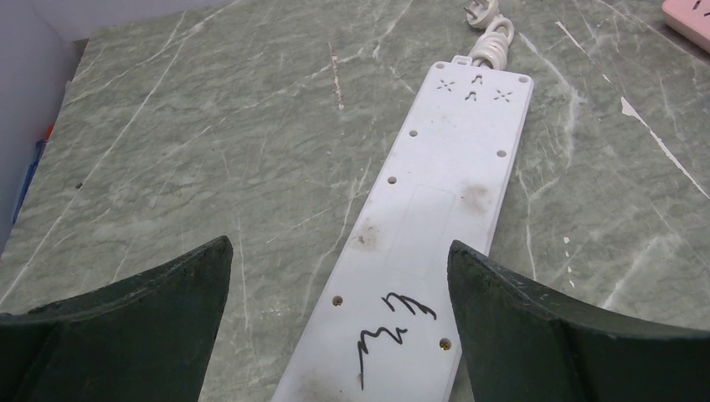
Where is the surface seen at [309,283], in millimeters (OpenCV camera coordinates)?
(-29, 52, 236)

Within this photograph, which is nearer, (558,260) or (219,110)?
(558,260)

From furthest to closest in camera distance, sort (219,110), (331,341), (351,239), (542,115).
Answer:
(219,110) → (542,115) → (351,239) → (331,341)

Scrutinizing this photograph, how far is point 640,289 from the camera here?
212 millimetres

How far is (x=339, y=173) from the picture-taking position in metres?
0.28

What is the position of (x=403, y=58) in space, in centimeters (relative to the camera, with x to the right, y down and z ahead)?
(4.8, -13.9, 34.6)

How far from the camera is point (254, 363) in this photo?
8.40 inches

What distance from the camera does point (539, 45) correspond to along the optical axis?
335mm

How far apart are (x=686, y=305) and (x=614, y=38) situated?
0.823ft

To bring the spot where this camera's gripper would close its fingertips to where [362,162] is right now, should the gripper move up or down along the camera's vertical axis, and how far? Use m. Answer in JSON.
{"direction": "up", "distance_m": 0.049}

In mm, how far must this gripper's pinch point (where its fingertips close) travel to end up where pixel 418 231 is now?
77

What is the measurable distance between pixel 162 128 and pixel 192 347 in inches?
10.89

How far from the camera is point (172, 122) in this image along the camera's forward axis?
33.3 centimetres

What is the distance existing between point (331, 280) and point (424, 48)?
0.26 meters

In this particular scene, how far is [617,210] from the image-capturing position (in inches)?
9.45

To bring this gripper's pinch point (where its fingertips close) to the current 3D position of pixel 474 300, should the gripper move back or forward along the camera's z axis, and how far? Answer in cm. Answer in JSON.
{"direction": "back", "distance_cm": 3.5}

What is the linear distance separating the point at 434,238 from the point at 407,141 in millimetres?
75

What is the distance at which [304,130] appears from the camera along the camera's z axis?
309 millimetres

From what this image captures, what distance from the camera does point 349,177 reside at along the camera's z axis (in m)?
0.28

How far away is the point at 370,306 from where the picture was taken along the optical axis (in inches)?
7.60

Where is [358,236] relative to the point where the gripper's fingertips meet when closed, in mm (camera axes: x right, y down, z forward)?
(9, 2, 67)

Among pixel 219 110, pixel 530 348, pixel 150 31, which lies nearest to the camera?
pixel 530 348

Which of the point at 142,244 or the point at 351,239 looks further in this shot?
the point at 142,244

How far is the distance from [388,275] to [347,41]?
0.27 m

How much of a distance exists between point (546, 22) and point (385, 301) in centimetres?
32.9

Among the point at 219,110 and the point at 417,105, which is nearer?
the point at 417,105

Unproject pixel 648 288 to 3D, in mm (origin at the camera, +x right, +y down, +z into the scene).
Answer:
(174, 50, 212)
